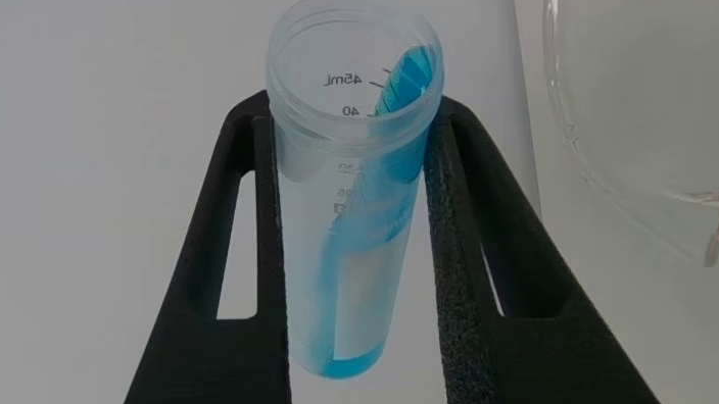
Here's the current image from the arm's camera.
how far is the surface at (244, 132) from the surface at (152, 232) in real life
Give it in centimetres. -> Around 25.6 cm
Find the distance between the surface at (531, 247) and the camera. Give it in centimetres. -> Around 9.4 cm
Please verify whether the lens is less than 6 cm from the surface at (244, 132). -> No
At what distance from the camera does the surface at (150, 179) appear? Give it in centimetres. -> Around 36.3 cm
